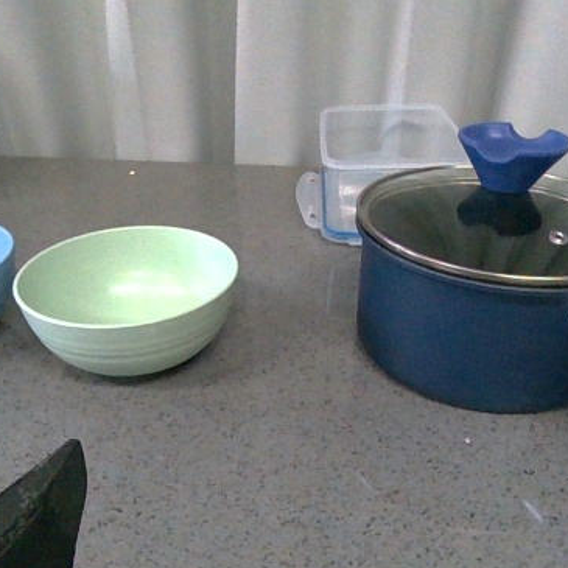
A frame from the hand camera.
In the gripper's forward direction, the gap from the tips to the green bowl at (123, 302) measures 12 inches.
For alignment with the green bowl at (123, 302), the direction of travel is left.
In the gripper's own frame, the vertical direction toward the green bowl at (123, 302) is down.
